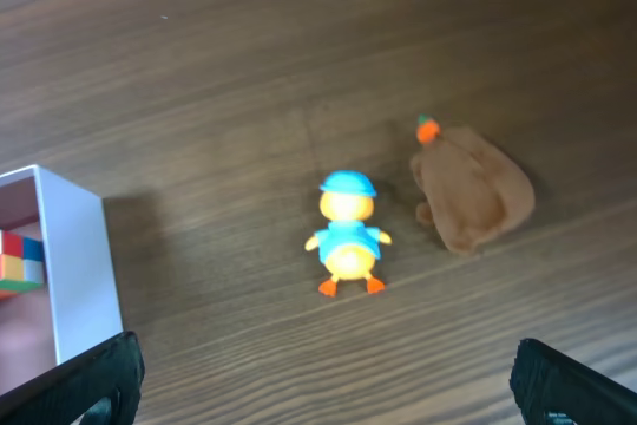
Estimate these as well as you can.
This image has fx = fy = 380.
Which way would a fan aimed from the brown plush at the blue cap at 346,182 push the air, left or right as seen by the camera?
left
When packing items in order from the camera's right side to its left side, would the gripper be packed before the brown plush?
no
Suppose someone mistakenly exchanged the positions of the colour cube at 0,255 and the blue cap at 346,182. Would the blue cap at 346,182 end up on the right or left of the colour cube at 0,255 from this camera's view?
left
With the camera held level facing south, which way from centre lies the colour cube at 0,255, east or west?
east
